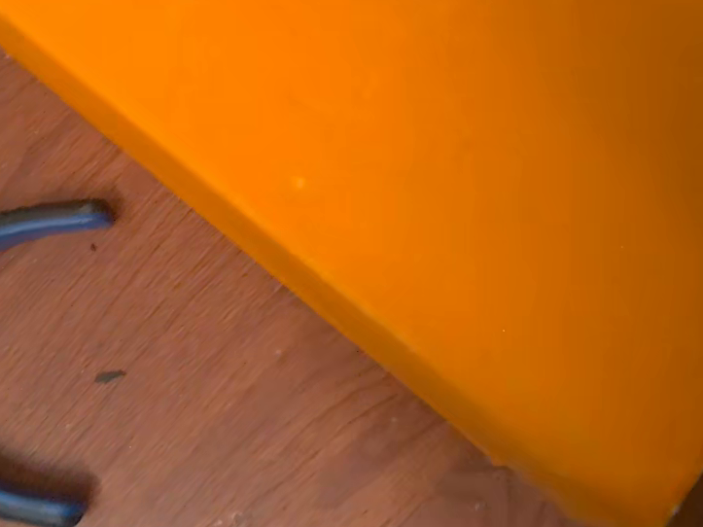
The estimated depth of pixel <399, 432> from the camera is 23.9 centimetres.
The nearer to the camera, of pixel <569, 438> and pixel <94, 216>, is pixel <569, 438>.
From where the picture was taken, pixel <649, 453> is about 12.4 centimetres away.
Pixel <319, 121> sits 13.3 centimetres from the camera.
